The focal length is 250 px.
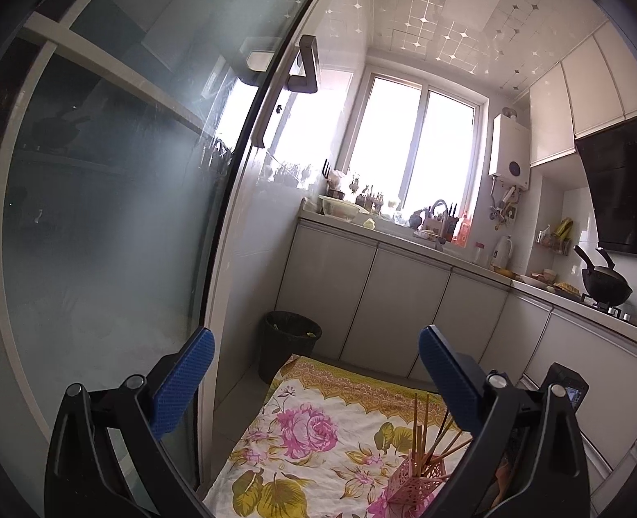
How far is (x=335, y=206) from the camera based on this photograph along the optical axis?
137.8 cm

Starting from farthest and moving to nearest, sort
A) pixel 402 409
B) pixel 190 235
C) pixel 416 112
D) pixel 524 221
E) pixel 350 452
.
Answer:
pixel 416 112 → pixel 524 221 → pixel 402 409 → pixel 350 452 → pixel 190 235

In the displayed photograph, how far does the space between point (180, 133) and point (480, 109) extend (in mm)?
2403

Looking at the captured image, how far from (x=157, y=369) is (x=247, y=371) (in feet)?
3.772

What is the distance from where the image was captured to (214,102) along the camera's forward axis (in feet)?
0.671

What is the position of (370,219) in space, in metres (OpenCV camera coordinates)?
(0.313, -0.242, 1.503)

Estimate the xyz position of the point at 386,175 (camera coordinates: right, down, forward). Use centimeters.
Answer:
(51.1, -63.3, 179.6)

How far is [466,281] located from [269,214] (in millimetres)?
1006

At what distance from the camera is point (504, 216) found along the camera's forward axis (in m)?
1.521

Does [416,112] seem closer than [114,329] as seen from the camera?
No

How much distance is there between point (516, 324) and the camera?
3.109 feet

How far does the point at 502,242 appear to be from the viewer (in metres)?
1.477

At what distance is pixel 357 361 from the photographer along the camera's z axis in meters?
1.254

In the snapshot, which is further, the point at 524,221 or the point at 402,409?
the point at 524,221

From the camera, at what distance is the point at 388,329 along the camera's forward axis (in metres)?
1.213

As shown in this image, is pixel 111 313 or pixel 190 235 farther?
pixel 190 235

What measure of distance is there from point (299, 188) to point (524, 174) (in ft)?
5.476

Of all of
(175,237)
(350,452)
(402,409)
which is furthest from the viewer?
(402,409)

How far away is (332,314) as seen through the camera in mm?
1242

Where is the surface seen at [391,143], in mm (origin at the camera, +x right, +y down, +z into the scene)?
(565, -898, 1772)

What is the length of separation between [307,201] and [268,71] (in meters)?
0.963

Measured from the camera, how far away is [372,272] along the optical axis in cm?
119.5

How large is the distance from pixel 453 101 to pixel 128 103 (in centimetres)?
237.9
